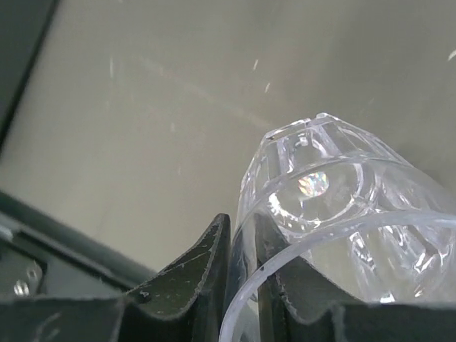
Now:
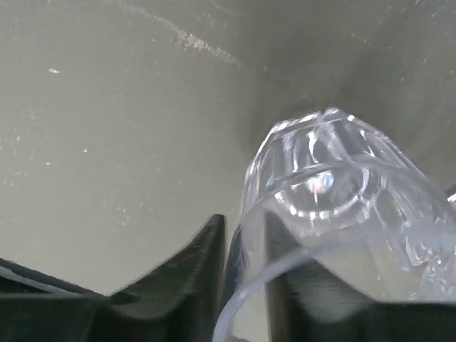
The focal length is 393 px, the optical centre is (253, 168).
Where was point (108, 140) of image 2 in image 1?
[192, 164]
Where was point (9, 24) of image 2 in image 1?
[157, 107]
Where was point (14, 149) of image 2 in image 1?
[142, 171]
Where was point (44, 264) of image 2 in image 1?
[139, 254]
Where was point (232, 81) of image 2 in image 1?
[255, 130]
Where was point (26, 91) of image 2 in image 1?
[157, 139]
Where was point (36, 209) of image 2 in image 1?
[144, 210]
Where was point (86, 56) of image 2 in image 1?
[189, 120]
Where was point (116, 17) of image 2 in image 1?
[205, 103]
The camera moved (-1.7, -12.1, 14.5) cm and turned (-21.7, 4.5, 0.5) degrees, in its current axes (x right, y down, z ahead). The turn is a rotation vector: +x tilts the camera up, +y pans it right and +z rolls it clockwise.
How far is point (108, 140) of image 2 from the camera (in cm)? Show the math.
Match in image 1: (192, 164)
Lens distortion: small
Without the rotation = (192, 164) rotated by (21.7, -4.5, -0.5) degrees = (152, 6)
Shift in y = 6 - 140 = -134 px
Pixels from centre = 6 - 168 = -162 px
Depth = (focal length * move down - pixels from centre * move ahead) / shift = (393 * (-12.1) - (-162) * 14.5) / (-134) = (-4755.3 - (-2349)) / (-134) = -2406.3 / (-134) = 18.0 cm
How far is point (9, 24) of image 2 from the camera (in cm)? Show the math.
Match in image 1: (157, 107)
Lens distortion: small
Without the rotation = (157, 107) rotated by (21.7, -4.5, -0.5) degrees = (105, -67)
Shift in x = 105 - 9 = 96 px
Pixels from centre = 105 - 253 = -148 px
Depth = (focal length * move right - pixels from centre * move ahead) / shift = (393 * (-1.7) - (-148) * 14.5) / 96 = (-668.1 - (-2146)) / 96 = 1477.9 / 96 = 15.4 cm
